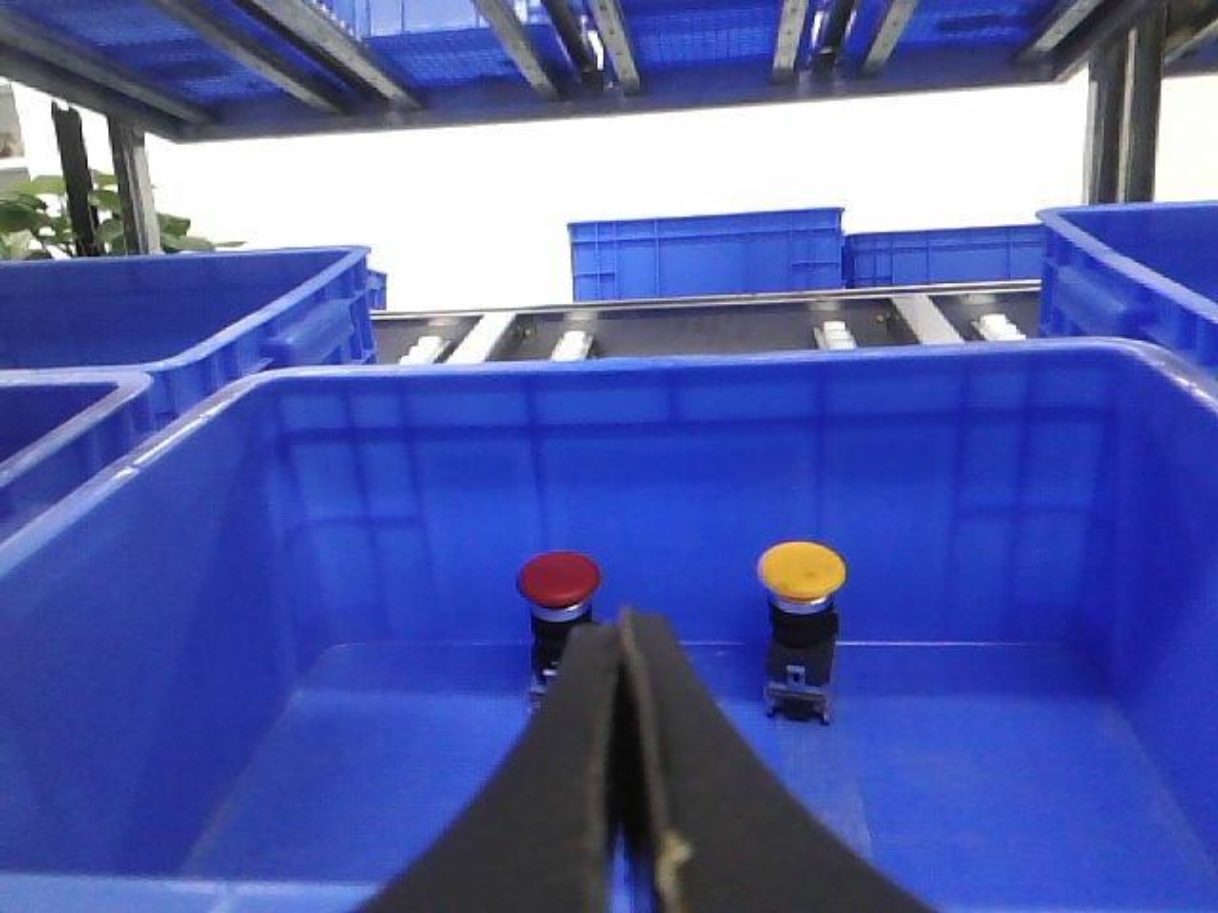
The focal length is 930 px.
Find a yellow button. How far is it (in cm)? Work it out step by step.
Location: (802, 571)
Opposite edges: (758, 570), (845, 570)
Apparent size = 845 - 758 = 87 px
Real size ≈ 3.8 cm
Distance from the camera = focal length × real size / apparent size = 930 × 3.8 / 87 = 40.6 cm
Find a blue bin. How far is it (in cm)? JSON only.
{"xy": [263, 632], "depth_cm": 45.8}
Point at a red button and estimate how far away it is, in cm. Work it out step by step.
Location: (560, 579)
Opposite edges: (518, 580), (600, 580)
Apparent size = 600 - 518 = 82 px
Real size ≈ 3.8 cm
Distance from the camera = focal length × real size / apparent size = 930 × 3.8 / 82 = 43.1 cm
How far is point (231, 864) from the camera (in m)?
0.386
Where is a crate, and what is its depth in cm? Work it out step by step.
Location: (750, 252)
Opposite edges: (573, 263), (839, 247)
Apparent size = √((839 - 573)² + (263 - 247)²) = 266 px
Real size ≈ 42.3 cm
Distance from the camera = focal length × real size / apparent size = 930 × 42.3 / 266 = 147.9 cm
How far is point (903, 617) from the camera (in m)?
0.480
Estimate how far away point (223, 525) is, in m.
0.425
